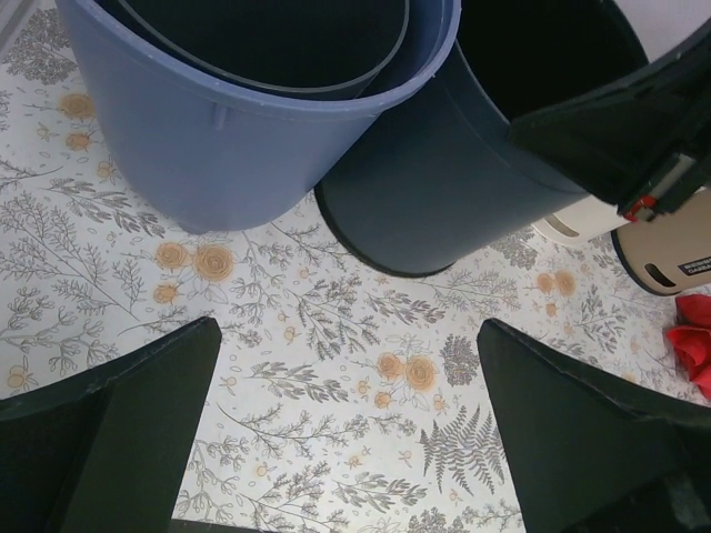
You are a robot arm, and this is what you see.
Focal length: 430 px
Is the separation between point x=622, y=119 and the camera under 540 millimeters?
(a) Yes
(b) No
a
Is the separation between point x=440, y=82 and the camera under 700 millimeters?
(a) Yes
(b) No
a
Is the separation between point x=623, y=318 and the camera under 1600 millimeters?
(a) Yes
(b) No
a
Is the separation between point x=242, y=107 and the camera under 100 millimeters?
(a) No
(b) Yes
a
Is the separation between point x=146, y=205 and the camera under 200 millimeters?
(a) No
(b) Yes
a
